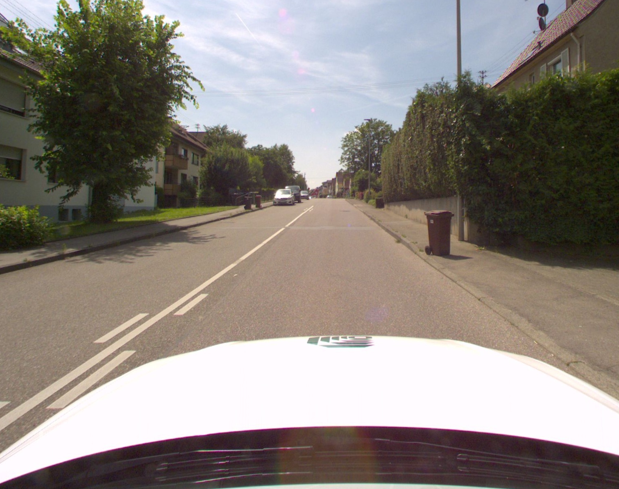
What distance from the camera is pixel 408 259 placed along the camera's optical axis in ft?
28.2

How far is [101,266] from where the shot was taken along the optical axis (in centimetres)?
843

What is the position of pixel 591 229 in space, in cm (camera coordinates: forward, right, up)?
(898, 664, 36)

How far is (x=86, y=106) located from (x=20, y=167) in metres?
5.08

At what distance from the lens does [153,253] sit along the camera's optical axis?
32.7ft

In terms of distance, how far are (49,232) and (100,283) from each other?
5.43m

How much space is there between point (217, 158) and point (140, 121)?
2242 cm

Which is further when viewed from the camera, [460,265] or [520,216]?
[520,216]

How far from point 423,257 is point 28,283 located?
7.24 metres

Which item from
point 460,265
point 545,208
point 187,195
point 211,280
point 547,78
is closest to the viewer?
point 211,280

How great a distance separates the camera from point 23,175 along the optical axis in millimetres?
17560

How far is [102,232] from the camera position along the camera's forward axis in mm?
13401

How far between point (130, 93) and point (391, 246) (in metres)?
11.2

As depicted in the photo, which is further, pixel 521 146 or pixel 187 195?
pixel 187 195

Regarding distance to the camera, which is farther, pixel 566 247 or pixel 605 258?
pixel 566 247

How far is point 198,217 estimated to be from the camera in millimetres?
20550

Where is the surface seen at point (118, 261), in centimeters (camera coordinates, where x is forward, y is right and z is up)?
(885, -402, -30)

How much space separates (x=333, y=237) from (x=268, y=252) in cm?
319

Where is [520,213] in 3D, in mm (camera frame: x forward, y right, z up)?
(9125, 5023, 727)

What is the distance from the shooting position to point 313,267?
773 centimetres

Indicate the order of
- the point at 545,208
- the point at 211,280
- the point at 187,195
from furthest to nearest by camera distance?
the point at 187,195
the point at 545,208
the point at 211,280

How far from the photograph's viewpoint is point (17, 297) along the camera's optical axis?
20.2 feet

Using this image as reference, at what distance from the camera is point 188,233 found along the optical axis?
559 inches
